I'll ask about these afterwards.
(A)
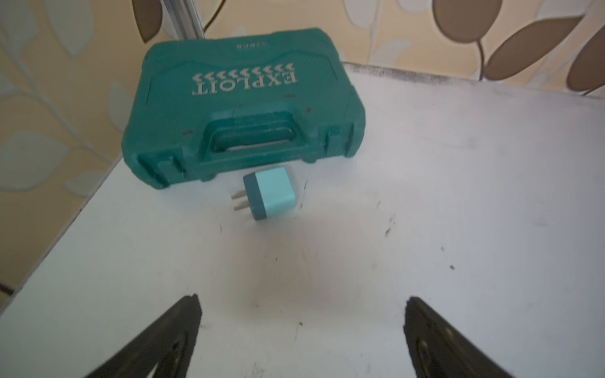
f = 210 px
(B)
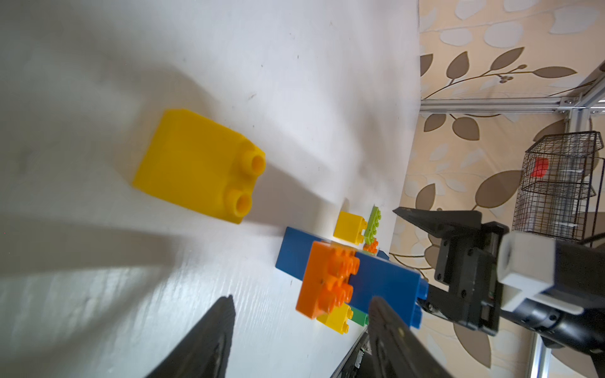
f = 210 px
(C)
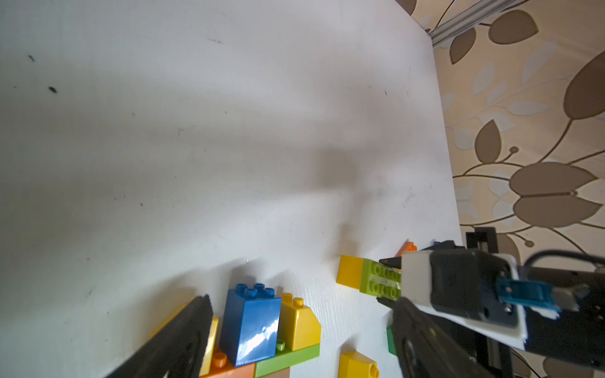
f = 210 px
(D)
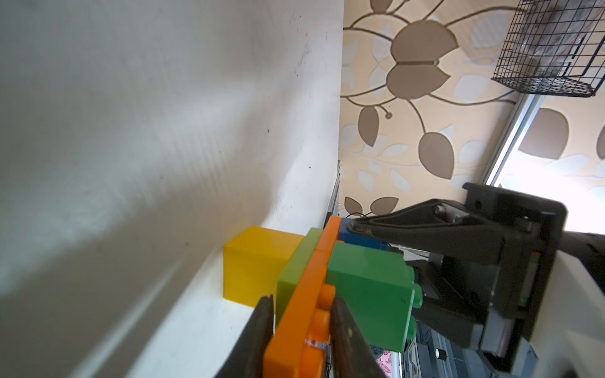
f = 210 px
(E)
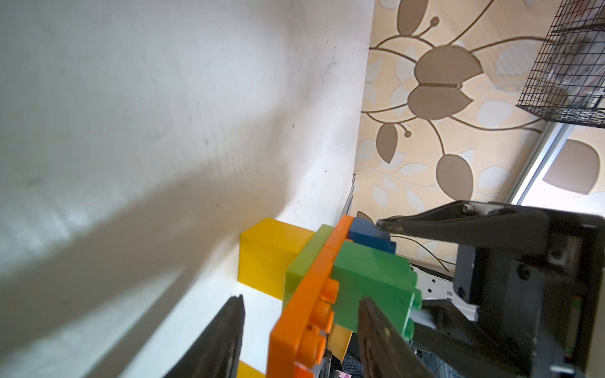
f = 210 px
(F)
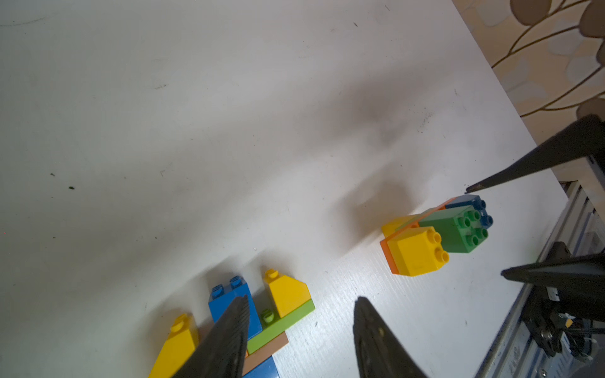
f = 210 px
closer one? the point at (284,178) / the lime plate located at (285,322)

The lime plate located at (285,322)

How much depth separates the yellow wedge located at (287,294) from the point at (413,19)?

Around 218 millimeters

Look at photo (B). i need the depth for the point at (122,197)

Around 77 millimeters

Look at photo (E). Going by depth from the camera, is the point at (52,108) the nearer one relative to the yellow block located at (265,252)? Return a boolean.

True

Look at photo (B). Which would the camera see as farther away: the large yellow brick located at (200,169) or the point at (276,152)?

The point at (276,152)

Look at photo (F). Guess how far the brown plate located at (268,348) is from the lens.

Around 171 millimeters

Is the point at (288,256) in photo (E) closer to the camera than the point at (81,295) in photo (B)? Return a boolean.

False

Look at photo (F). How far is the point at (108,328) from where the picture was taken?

Around 163 millimeters

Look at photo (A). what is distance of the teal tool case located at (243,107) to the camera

Around 218 millimeters

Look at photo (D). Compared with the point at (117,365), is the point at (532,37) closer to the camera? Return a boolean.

False

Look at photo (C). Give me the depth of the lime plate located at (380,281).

Around 228 millimeters

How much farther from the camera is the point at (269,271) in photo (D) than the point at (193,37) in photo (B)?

26 millimeters

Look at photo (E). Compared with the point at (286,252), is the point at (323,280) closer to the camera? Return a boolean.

True

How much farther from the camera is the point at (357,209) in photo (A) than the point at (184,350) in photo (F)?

72 millimeters

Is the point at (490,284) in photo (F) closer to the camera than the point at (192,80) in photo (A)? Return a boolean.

False

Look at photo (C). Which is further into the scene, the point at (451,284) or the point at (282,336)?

The point at (282,336)

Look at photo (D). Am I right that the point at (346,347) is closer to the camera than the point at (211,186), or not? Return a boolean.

True

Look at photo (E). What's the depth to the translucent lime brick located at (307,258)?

Around 111 millimeters

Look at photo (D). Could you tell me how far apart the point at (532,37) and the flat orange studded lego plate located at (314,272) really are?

Around 510 millimeters

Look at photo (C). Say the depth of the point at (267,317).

Around 154 millimeters

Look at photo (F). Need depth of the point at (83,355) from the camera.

Around 155 millimeters

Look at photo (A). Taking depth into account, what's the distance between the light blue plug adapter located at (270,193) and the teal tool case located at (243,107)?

Around 90 millimeters

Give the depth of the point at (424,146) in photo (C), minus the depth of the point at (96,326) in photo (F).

312 millimeters

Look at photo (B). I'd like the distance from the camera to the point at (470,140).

Around 736 millimeters

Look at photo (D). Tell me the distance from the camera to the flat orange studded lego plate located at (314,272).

Around 94 millimeters

